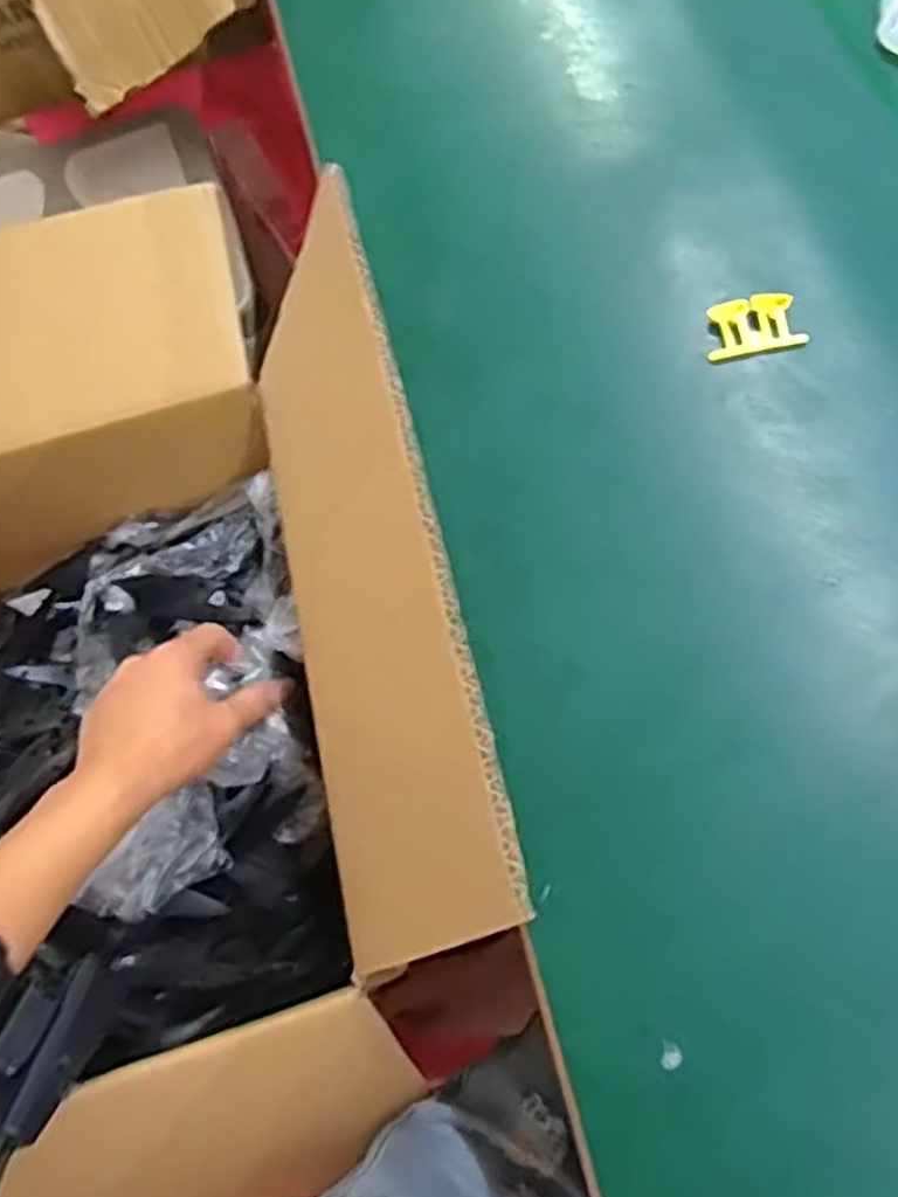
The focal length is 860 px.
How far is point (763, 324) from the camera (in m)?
0.40
